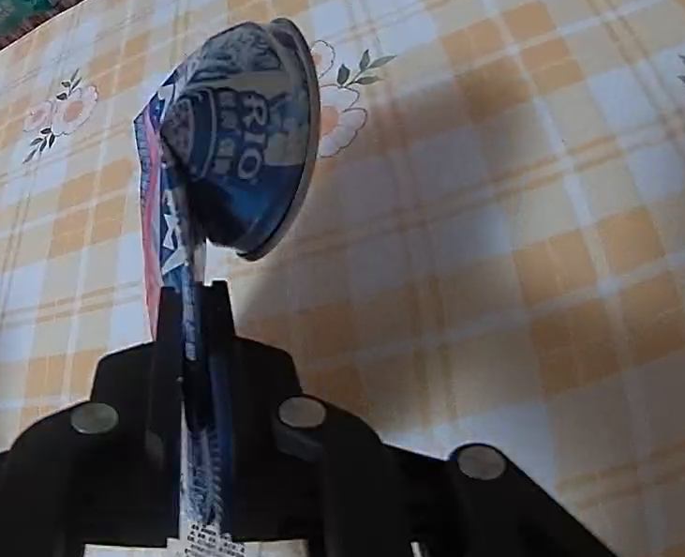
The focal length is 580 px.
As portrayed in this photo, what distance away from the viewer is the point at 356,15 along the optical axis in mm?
257

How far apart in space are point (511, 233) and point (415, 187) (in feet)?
0.14

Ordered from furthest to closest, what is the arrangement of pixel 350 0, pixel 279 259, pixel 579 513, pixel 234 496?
pixel 350 0
pixel 279 259
pixel 579 513
pixel 234 496

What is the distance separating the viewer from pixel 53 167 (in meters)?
0.30

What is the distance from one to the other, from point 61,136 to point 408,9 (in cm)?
21.4

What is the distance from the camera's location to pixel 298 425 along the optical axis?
0.256 feet

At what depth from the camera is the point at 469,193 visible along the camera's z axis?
0.654ft

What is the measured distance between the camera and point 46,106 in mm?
332

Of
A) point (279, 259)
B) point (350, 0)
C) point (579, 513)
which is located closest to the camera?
point (579, 513)

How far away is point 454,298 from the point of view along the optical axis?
187 millimetres

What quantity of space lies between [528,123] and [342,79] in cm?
8.7

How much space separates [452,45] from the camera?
0.23 m

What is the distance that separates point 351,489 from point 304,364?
0.13m

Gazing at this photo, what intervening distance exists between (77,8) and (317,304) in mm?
338

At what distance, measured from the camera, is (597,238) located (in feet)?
0.58

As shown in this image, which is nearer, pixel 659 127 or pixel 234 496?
pixel 234 496

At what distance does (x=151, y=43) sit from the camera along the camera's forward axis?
314 mm

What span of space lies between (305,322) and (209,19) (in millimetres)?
201

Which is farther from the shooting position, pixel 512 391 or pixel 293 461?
pixel 512 391

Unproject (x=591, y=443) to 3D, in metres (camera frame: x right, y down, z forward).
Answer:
(0.074, 0.049, 0.152)

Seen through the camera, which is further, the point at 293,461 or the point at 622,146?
the point at 622,146

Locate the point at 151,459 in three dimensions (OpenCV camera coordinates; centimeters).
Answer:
(-2.4, 2.5, 7.2)

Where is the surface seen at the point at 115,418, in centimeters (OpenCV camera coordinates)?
(-3.0, 2.0, 7.4)
